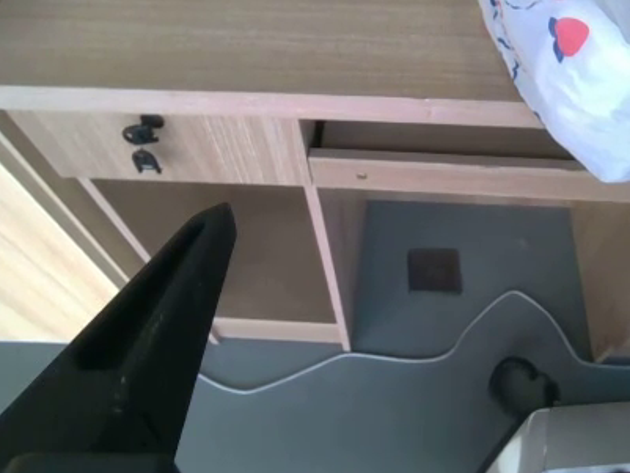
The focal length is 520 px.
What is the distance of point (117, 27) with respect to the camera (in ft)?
1.643

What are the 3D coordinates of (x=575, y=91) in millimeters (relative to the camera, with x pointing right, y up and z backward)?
(169, 94, -317)

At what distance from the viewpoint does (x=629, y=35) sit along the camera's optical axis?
1.336 ft

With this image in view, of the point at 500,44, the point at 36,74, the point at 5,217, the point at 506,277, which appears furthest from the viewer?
the point at 506,277

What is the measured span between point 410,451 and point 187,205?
560 millimetres

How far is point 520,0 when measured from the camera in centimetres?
33.7

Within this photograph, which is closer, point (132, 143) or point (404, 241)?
point (132, 143)

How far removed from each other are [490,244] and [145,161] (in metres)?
0.770

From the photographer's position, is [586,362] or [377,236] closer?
[586,362]

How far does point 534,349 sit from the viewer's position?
0.933m

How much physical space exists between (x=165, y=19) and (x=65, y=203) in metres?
0.259

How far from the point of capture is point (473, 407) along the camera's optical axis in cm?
89.9

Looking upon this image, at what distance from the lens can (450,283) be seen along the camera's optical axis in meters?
1.028

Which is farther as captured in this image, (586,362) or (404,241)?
(404,241)

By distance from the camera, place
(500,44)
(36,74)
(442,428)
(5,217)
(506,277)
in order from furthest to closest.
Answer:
(506,277) > (442,428) > (5,217) > (36,74) > (500,44)

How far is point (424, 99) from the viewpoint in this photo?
0.413 m

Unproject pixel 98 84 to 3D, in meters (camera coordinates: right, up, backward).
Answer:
(-0.180, 0.128, -0.460)

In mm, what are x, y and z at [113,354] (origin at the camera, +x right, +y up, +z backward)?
(-35, -21, -96)

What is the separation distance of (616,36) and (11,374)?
1153 millimetres

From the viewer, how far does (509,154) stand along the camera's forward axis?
494 millimetres

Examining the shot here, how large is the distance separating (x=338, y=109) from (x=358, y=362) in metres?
0.645

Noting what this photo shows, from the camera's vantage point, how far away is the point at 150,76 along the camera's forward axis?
18.07 inches
